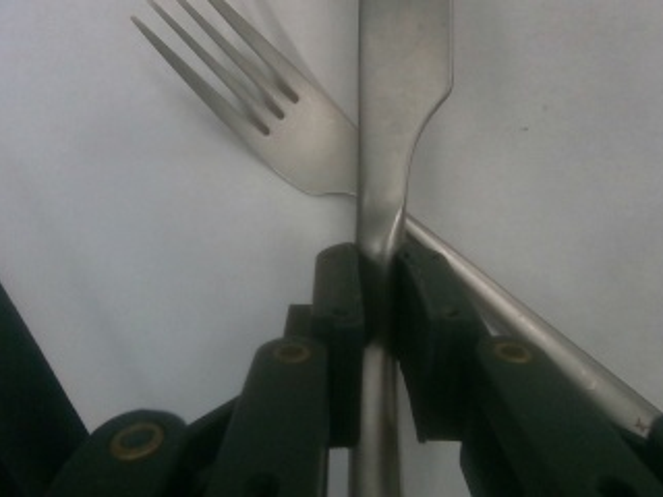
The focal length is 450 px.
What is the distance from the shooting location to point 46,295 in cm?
13.0

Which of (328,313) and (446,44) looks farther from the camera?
(446,44)

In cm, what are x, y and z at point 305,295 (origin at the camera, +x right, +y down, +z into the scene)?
(-0.7, 1.3, 12.5)

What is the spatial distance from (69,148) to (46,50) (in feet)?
0.096

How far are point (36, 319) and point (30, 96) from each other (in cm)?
6.5

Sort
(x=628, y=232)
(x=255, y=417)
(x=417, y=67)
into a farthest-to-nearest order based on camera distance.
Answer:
(x=628, y=232)
(x=417, y=67)
(x=255, y=417)

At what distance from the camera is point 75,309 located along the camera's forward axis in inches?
5.08

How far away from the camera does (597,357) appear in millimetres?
119

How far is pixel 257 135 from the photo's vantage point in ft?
0.404

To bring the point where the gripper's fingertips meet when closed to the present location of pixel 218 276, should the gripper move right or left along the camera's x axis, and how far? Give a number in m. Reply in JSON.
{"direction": "left", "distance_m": 0.042}

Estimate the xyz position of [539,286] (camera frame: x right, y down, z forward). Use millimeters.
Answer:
(56, 10, 120)

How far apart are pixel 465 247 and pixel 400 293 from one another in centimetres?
4.1

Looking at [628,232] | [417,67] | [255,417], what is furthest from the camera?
[628,232]

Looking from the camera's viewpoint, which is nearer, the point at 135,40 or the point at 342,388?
the point at 342,388

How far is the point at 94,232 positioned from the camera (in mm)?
129

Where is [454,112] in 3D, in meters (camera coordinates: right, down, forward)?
(0.034, -0.037, 0.122)

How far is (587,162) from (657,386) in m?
0.063

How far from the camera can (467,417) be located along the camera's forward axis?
0.215 feet

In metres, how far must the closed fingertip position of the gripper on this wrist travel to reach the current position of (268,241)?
0.032

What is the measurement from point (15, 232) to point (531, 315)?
14.6 cm

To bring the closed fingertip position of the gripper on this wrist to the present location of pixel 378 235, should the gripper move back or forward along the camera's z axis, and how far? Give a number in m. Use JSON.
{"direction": "back", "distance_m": 0.023}

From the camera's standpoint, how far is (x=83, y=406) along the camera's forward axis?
5.08 inches

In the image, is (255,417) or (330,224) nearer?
(255,417)

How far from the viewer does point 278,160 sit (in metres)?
0.123

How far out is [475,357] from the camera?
0.065 m

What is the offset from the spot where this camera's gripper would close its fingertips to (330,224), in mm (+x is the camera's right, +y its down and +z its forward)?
(-11, -13, 12)

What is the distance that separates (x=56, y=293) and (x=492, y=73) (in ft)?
0.449
